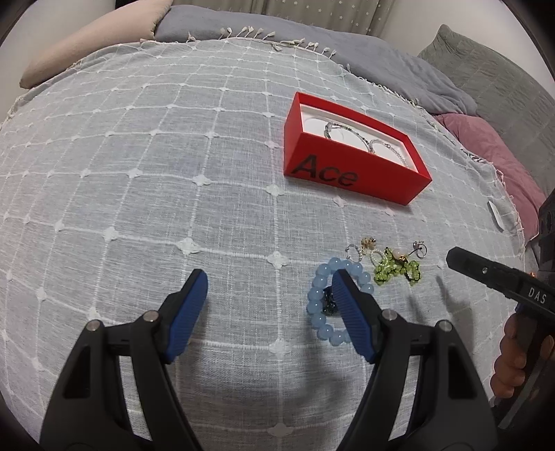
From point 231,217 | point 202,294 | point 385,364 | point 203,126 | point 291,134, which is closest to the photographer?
point 385,364

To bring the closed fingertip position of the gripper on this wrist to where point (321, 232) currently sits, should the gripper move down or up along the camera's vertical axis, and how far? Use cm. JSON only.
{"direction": "up", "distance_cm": 2.2}

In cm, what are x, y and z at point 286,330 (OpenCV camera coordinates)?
(1.3, 8.1, 14.1)

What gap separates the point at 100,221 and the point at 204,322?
128 mm

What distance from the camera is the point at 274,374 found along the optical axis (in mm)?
121

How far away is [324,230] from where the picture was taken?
196 millimetres

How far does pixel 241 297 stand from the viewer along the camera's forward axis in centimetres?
14.8

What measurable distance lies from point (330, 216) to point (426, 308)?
0.499 ft

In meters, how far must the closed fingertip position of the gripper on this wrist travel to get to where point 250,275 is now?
0.032

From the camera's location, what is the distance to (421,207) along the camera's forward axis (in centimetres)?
25.5

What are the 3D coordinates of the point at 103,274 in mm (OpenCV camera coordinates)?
(-130, 44, 128)

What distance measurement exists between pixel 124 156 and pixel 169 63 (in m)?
0.333

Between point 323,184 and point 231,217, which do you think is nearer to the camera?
point 231,217

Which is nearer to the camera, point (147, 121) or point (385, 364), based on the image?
point (385, 364)

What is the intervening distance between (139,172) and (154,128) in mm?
77

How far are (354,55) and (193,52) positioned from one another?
2.241 ft

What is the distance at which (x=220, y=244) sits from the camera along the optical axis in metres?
0.167

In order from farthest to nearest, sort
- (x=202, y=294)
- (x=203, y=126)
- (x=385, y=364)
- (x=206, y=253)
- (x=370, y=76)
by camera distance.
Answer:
(x=370, y=76), (x=203, y=126), (x=206, y=253), (x=202, y=294), (x=385, y=364)

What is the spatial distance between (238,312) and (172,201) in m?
0.110

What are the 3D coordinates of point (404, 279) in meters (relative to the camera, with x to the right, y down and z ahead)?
(0.142, 0.063, 0.184)

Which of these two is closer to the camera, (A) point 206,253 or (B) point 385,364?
(B) point 385,364

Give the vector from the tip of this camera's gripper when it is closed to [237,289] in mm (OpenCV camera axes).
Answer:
(-23, 17, 20)

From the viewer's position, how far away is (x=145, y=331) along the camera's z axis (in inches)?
2.52

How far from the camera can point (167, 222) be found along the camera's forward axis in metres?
0.165

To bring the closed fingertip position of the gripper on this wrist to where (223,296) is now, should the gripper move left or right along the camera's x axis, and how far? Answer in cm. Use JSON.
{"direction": "left", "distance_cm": 3.2}

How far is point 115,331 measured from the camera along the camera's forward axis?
0.064 metres

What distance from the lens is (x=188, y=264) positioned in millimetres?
151
